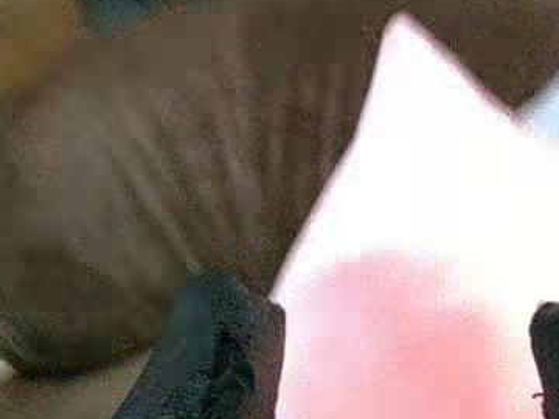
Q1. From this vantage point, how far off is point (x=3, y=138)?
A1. 62.9 centimeters

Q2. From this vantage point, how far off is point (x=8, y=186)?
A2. 61.8 centimeters

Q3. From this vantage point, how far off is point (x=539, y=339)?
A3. 9.5 centimeters

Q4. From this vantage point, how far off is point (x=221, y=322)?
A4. 7.8 centimeters

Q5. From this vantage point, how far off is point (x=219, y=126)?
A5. 65.9 centimeters

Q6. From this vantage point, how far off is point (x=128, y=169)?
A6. 64.9 centimeters

